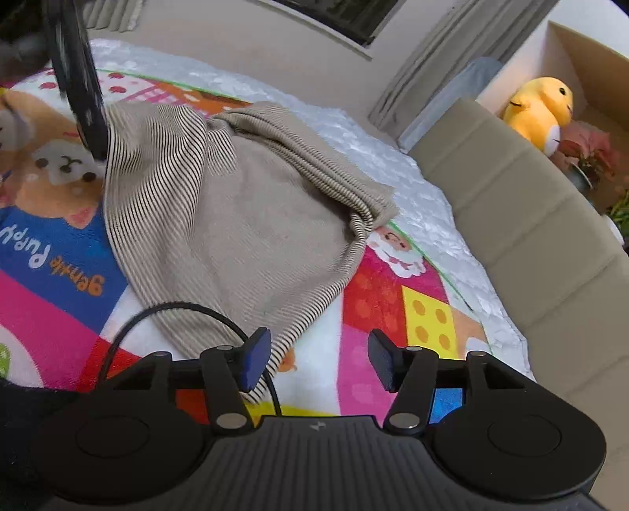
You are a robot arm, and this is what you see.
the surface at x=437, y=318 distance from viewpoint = 38 centimeters
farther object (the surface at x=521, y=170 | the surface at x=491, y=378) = The surface at x=521, y=170
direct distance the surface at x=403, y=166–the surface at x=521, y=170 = 34 centimeters
